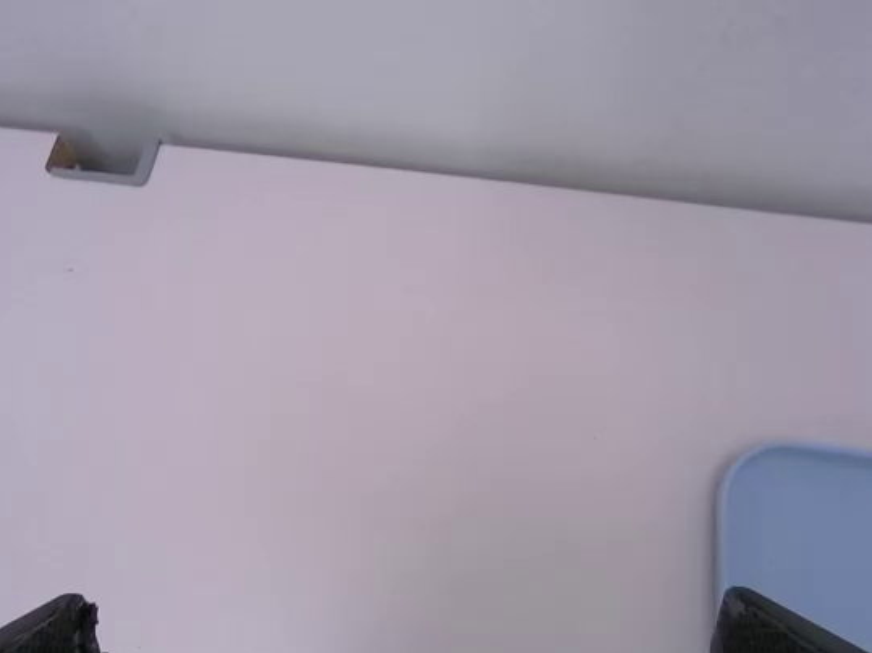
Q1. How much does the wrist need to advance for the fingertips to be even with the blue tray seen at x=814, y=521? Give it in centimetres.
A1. 17.0

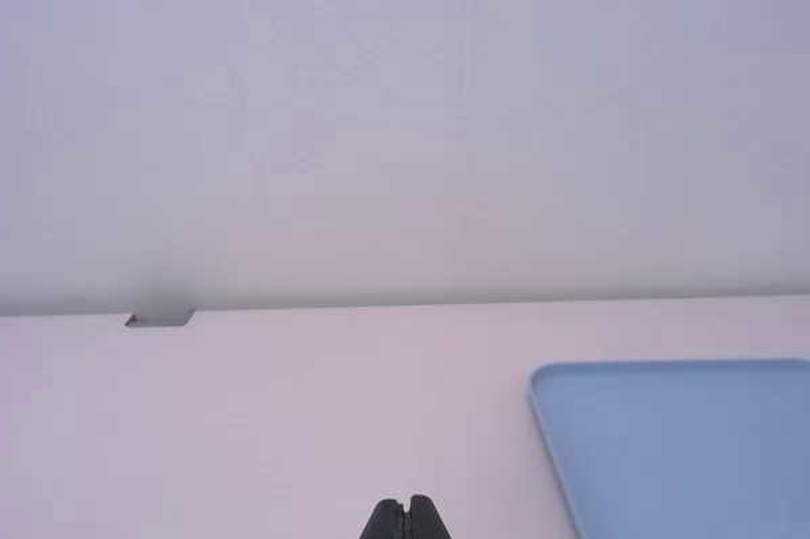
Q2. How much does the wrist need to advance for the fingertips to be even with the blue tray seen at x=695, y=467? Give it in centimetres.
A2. 21.2

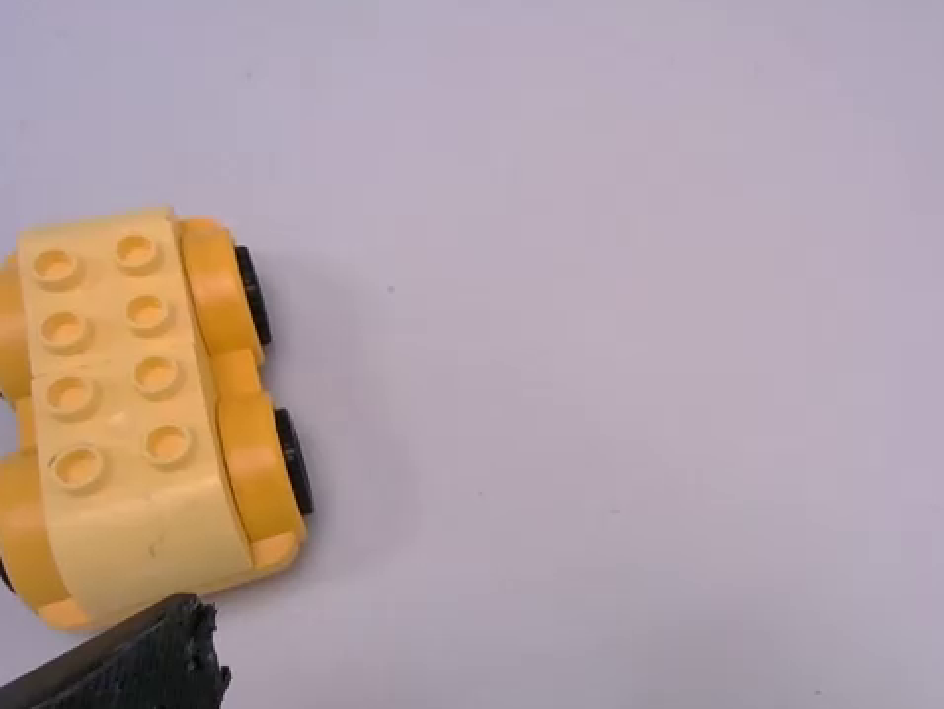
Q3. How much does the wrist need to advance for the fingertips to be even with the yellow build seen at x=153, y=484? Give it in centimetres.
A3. 5.4

